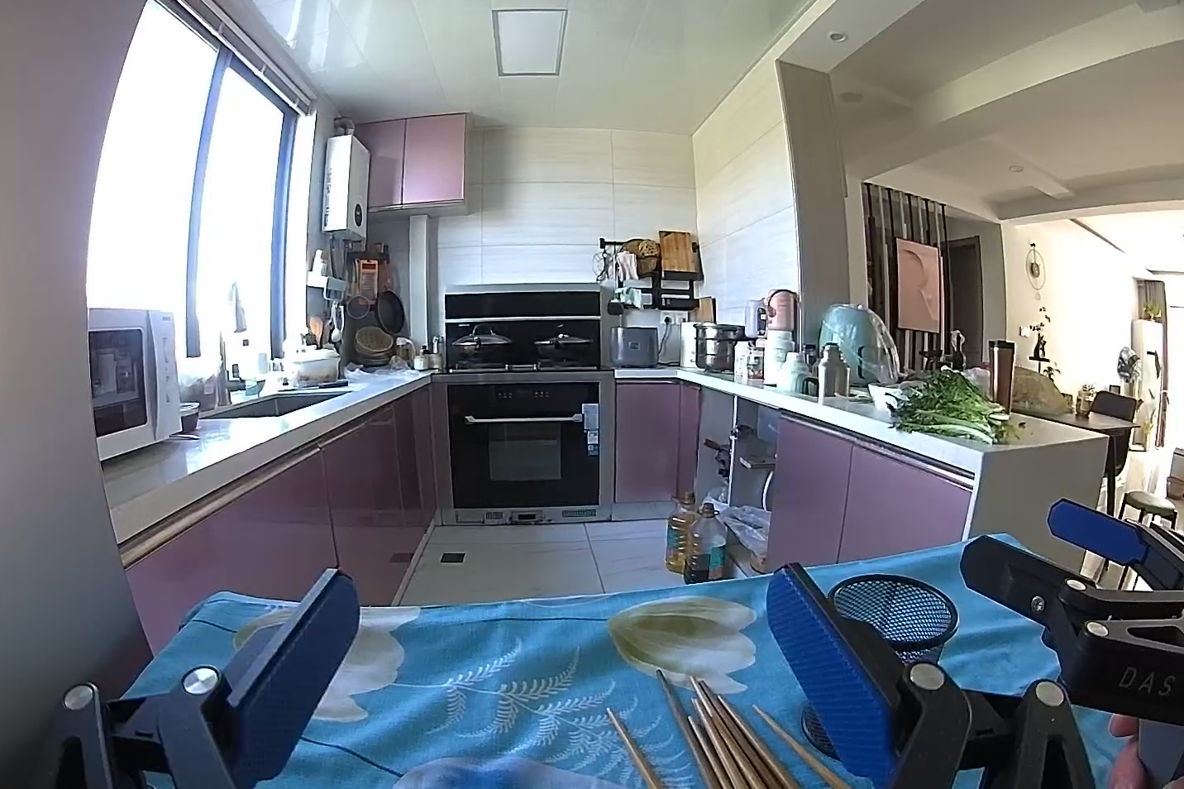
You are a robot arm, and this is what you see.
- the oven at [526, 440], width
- About 87 centimetres
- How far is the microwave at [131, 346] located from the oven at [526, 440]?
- About 201 centimetres
